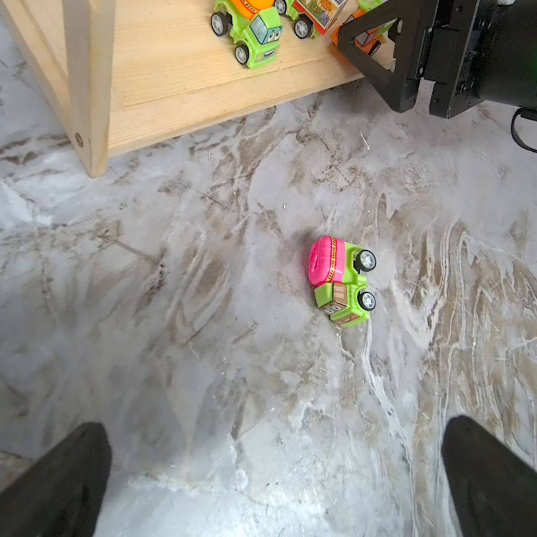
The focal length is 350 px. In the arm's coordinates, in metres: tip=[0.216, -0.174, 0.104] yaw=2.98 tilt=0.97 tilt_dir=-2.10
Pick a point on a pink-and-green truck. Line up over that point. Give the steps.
Pink-and-green truck: pixel (341, 281)
Going straight down, the gripper lands at: (187, 421)
Offset right in the picture ≈ 0.079 m
Offset up in the picture ≈ 0.070 m
Picture right, in the arm's axes = (cos(yaw), sin(yaw)) = (cos(2.98), sin(2.98)) = (-0.987, 0.161)
Picture up, in the arm's axes = (-sin(yaw), cos(yaw)) = (-0.161, -0.987)
Move = offset right × picture right + offset up × picture up = 0.079 × (-0.987, 0.161) + 0.070 × (-0.161, -0.987) = (-0.089, -0.056) m
Target = tip + move = (0.216, -0.174) + (-0.089, -0.056) = (0.127, -0.230) m
Length of the move = √((-0.089)² + (-0.056)²) = 0.105 m
Lined up before moving (within 0.02 m)? 0.105 ≥ 0.02, so no
